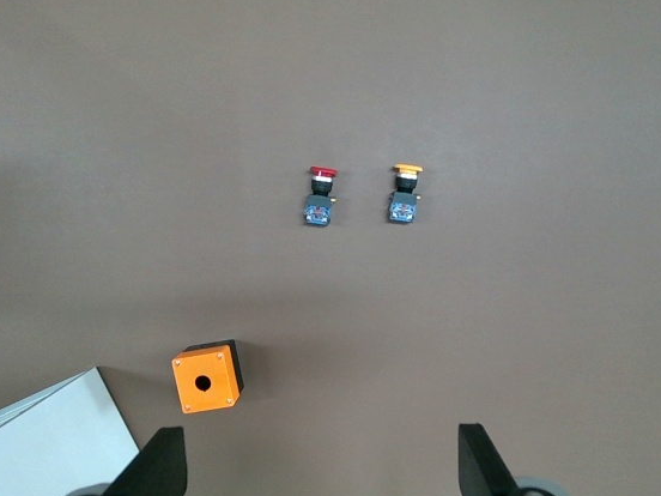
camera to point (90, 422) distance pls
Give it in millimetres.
622mm
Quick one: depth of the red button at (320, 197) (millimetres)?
634mm
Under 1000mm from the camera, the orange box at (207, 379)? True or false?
true
